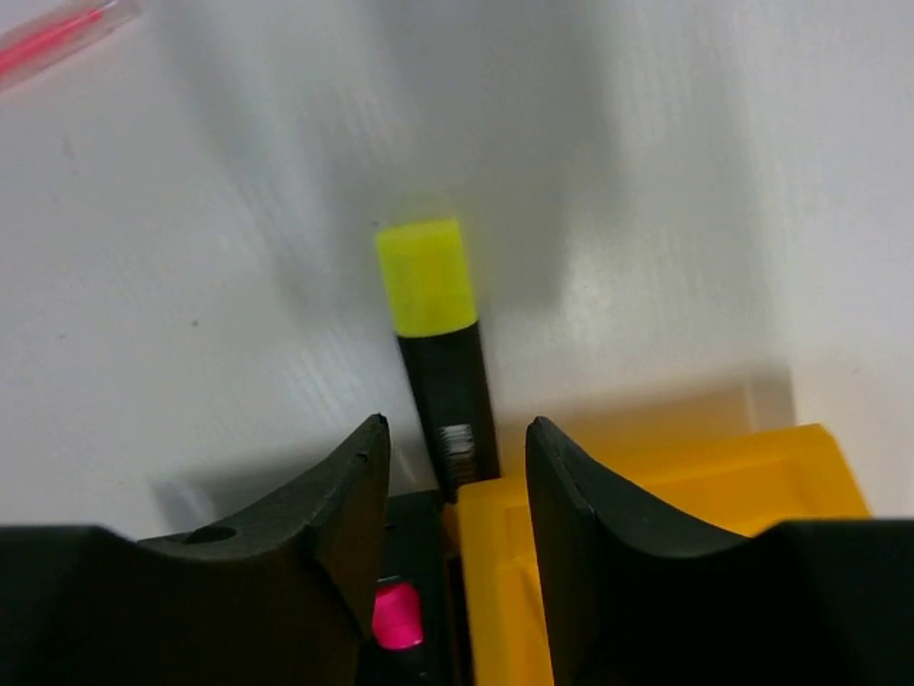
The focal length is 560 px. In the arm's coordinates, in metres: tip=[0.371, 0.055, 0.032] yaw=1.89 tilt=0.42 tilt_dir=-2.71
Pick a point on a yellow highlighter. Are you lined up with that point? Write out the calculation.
Yellow highlighter: pixel (429, 307)
Spot straight below the gripper: (463, 366)
Gap right in the image ≈ -0.010 m
Gap up in the image ≈ 0.019 m
Image right, in the arm's axes = (cos(yaw), sin(yaw)) = (cos(1.89), sin(1.89)) = (-0.314, 0.949)
Image up, in the arm's axes = (-sin(yaw), cos(yaw)) = (-0.949, -0.314)
Move = gap right * image right + gap up * image up = -0.010 * (-0.314, 0.949) + 0.019 * (-0.949, -0.314) = (-0.015, -0.015) m
New position = tip + move = (0.371, 0.055) + (-0.015, -0.015) = (0.356, 0.040) m
Length of the move = sqrt((-0.015)^2 + (-0.015)^2) = 0.021 m
Lined up (within 0.02 m)? 0.021 >= 0.02, so no
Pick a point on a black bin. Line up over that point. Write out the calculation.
Black bin: pixel (423, 526)
Spot straight below the gripper: (463, 366)
Gap right in the image ≈ -0.013 m
Gap up in the image ≈ -0.048 m
Image right, in the arm's axes = (cos(yaw), sin(yaw)) = (cos(1.89), sin(1.89)) = (-0.314, 0.949)
Image up, in the arm's axes = (-sin(yaw), cos(yaw)) = (-0.949, -0.314)
Move = gap right * image right + gap up * image up = -0.013 * (-0.314, 0.949) + (-0.048) * (-0.949, -0.314) = (0.050, 0.003) m
New position = tip + move = (0.371, 0.055) + (0.050, 0.003) = (0.421, 0.058) m
Length of the move = sqrt(0.050^2 + 0.003^2) = 0.050 m
Lined up already (within 0.02 m)? 0.050 >= 0.02, so no
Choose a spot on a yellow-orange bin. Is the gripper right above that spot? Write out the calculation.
Yellow-orange bin: pixel (700, 492)
Spot straight below the gripper: (463, 366)
Gap right in the image ≈ 0.074 m
Gap up in the image ≈ -0.030 m
Image right, in the arm's axes = (cos(yaw), sin(yaw)) = (cos(1.89), sin(1.89)) = (-0.314, 0.949)
Image up, in the arm's axes = (-sin(yaw), cos(yaw)) = (-0.949, -0.314)
Move = gap right * image right + gap up * image up = 0.074 * (-0.314, 0.949) + (-0.030) * (-0.949, -0.314) = (0.005, 0.080) m
New position = tip + move = (0.371, 0.055) + (0.005, 0.080) = (0.376, 0.135) m
Length of the move = sqrt(0.005^2 + 0.080^2) = 0.080 m
Lined up (within 0.02 m)? 0.080 >= 0.02, so no
